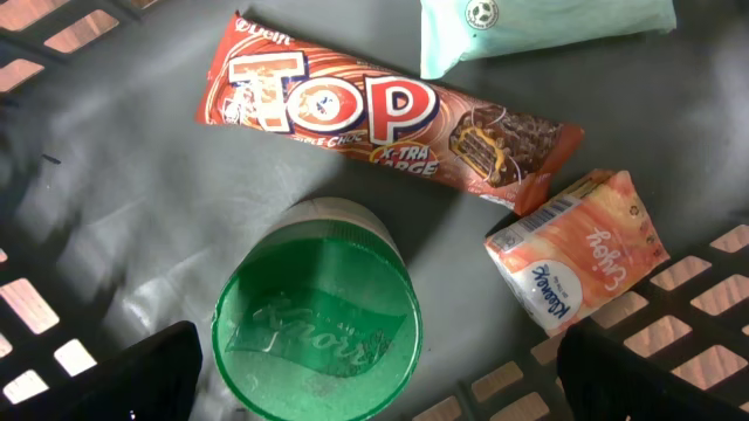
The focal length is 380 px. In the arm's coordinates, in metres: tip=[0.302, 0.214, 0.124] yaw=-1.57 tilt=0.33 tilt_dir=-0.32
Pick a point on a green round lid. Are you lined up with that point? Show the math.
Green round lid: pixel (318, 316)
Where the gripper would land: (366, 308)
Gap right in the image: about -0.014 m
Gap up in the image: about -0.002 m
Image right, in the arm's axes = (cos(yaw), sin(yaw)) = (cos(-1.57), sin(-1.57)) = (0.001, -1.000)
Image up, in the arm's axes = (-sin(yaw), cos(yaw)) = (1.000, 0.001)
Move = gap right * image right + gap up * image up = -0.014 * (0.001, -1.000) + (-0.002) * (1.000, 0.001) = (-0.002, 0.014) m
Goal = tip + move = (0.302, 0.214) + (-0.002, 0.014) = (0.300, 0.228) m
Distance to move = sqrt((-0.002)^2 + 0.014^2) = 0.014 m
Lined up (within 0.02 m)? 0.014 < 0.02, so yes
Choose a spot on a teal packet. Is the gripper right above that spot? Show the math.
Teal packet: pixel (474, 29)
Where the gripper would land: (366, 308)
Gap right in the image: about 0.052 m
Gap up in the image: about 0.103 m
Image right, in the arm's axes = (cos(yaw), sin(yaw)) = (cos(-1.57), sin(-1.57)) = (0.001, -1.000)
Image up, in the arm's axes = (-sin(yaw), cos(yaw)) = (1.000, 0.001)
Move = gap right * image right + gap up * image up = 0.052 * (0.001, -1.000) + 0.103 * (1.000, 0.001) = (0.103, -0.052) m
Goal = tip + move = (0.302, 0.214) + (0.103, -0.052) = (0.405, 0.162) m
Distance to move = sqrt(0.103^2 + (-0.052)^2) = 0.115 m
Lined up (within 0.02 m)? 0.115 >= 0.02, so no
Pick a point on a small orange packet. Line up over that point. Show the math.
Small orange packet: pixel (574, 255)
Where the gripper would land: (366, 308)
Gap right in the image: about 0.103 m
Gap up in the image: about 0.002 m
Image right, in the arm's axes = (cos(yaw), sin(yaw)) = (cos(-1.57), sin(-1.57)) = (0.001, -1.000)
Image up, in the arm's axes = (-sin(yaw), cos(yaw)) = (1.000, 0.001)
Move = gap right * image right + gap up * image up = 0.103 * (0.001, -1.000) + 0.002 * (1.000, 0.001) = (0.002, -0.103) m
Goal = tip + move = (0.302, 0.214) + (0.002, -0.103) = (0.304, 0.111) m
Distance to move = sqrt(0.002^2 + (-0.103)^2) = 0.103 m
Lined up to begin with (within 0.02 m)? 0.103 >= 0.02, so no
